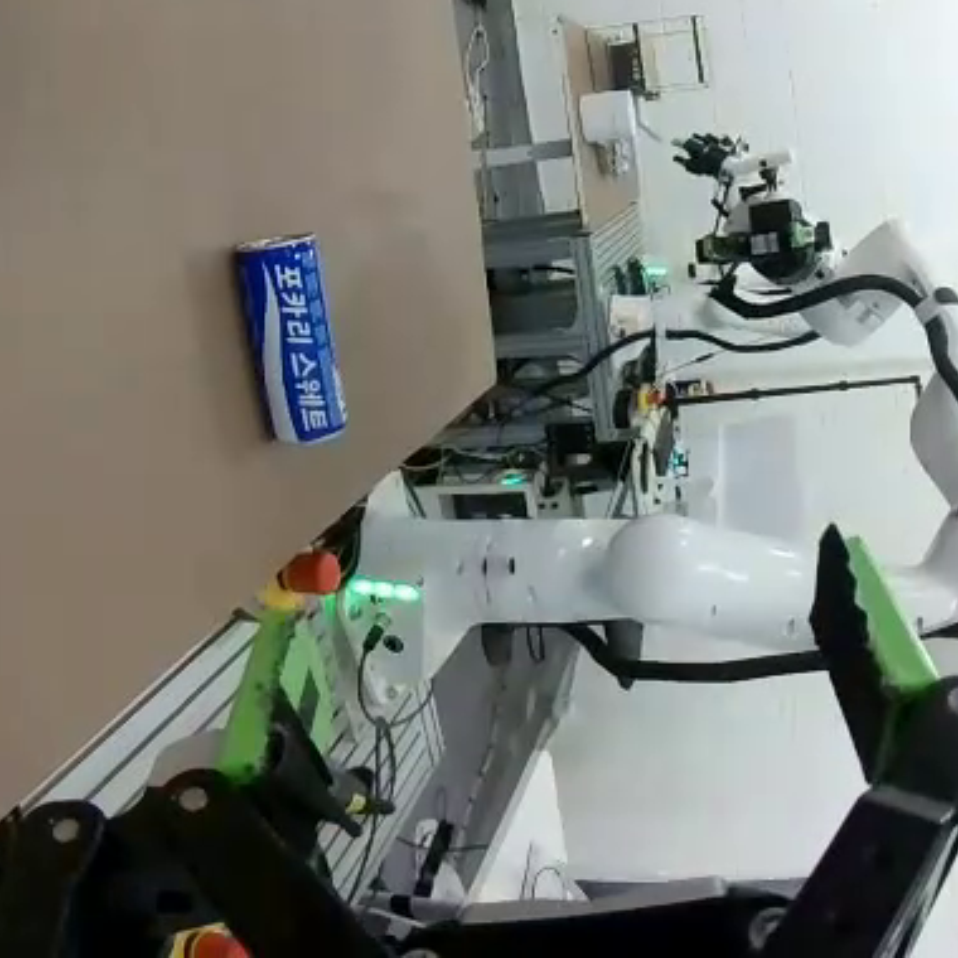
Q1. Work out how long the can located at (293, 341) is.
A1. about 0.134 metres

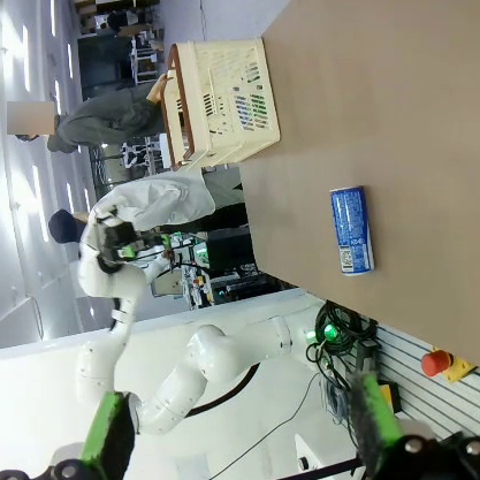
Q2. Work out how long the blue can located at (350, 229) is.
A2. about 0.133 metres

